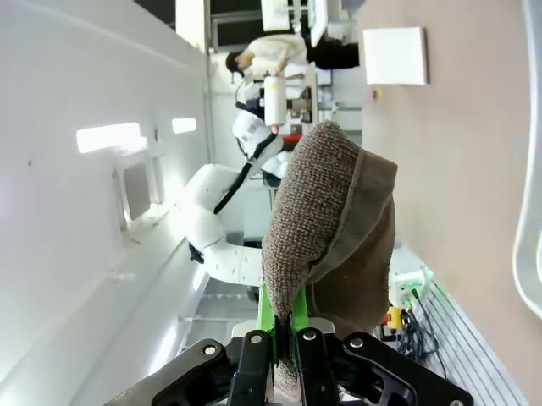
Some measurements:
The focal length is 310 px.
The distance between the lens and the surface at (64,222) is 70.3 in.
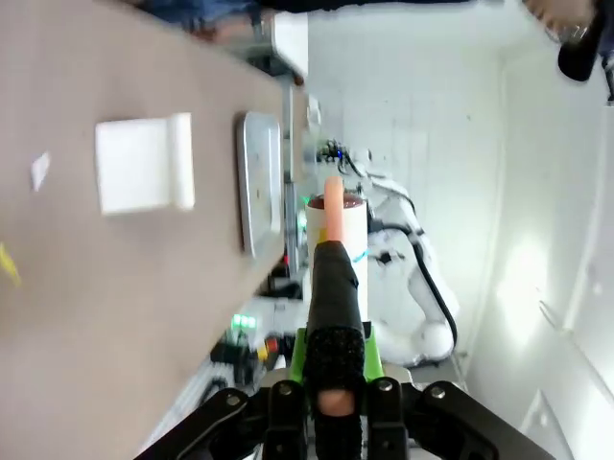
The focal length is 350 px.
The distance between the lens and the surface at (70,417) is 11.0 in.
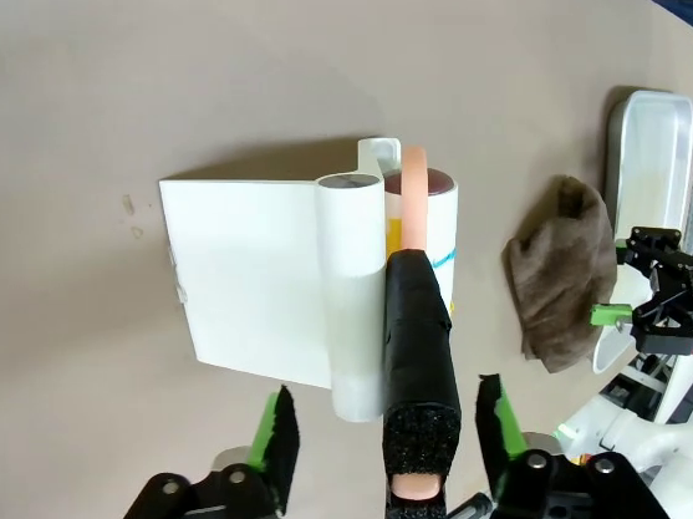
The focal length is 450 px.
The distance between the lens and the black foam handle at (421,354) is 4.9 in.
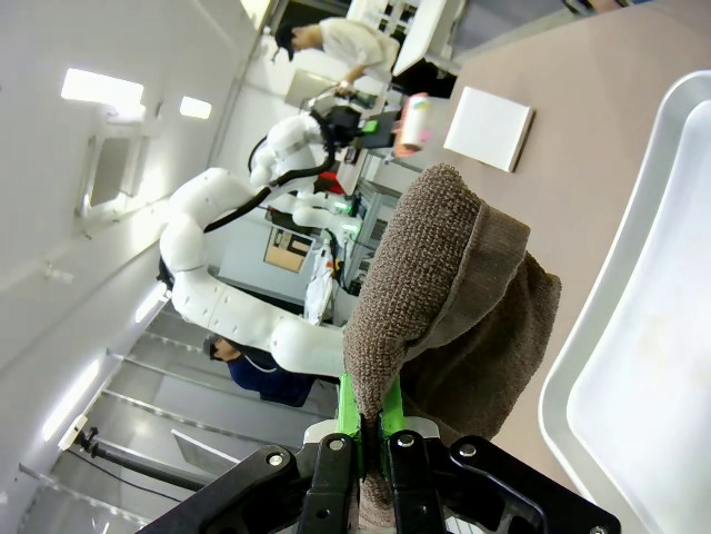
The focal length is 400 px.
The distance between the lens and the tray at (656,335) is 10.2 in.
